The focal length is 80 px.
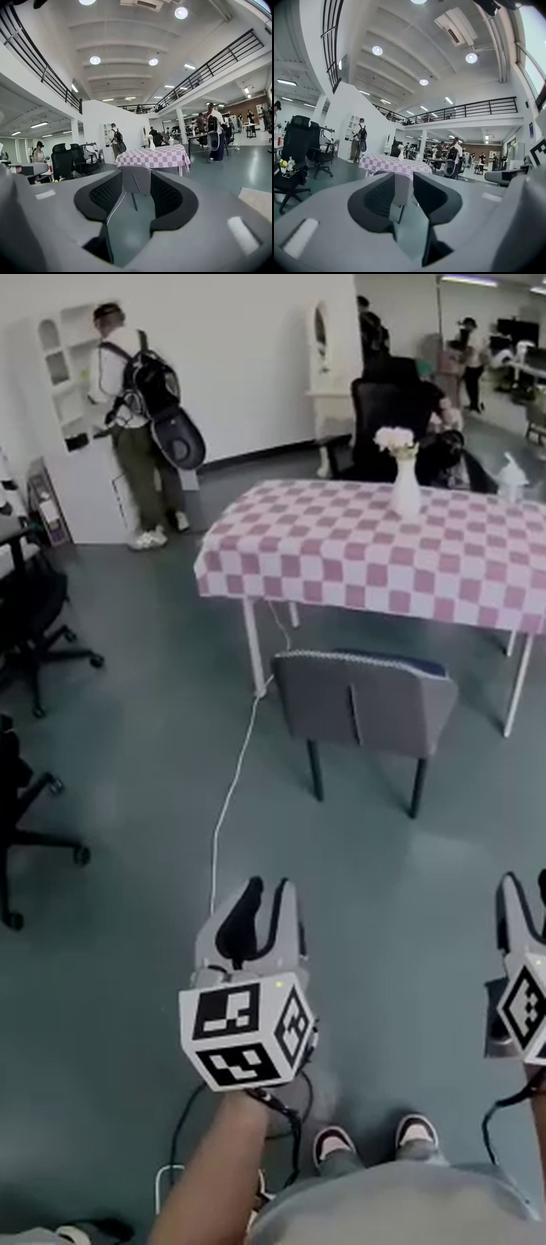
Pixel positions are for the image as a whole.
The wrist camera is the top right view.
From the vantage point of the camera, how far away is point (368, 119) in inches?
145.12

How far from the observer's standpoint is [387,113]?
6.267 metres

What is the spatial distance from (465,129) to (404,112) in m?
5.303

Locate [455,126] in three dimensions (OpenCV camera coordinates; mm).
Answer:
(2483, -492, 4015)

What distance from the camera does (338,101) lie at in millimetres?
2852

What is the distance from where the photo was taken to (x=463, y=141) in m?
6.287

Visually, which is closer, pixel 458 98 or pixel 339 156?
pixel 339 156

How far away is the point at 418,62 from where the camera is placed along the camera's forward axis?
3.975m

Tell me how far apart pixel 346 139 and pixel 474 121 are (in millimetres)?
5818

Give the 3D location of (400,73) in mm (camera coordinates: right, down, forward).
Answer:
(-660, -4621, 4913)

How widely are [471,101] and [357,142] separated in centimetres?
587.6

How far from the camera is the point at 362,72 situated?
14.839ft

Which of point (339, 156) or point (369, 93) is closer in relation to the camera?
point (339, 156)

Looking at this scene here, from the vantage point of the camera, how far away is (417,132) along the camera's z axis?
6.738 metres

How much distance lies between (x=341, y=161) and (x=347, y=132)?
1.234 m

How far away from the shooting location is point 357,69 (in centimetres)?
421.9
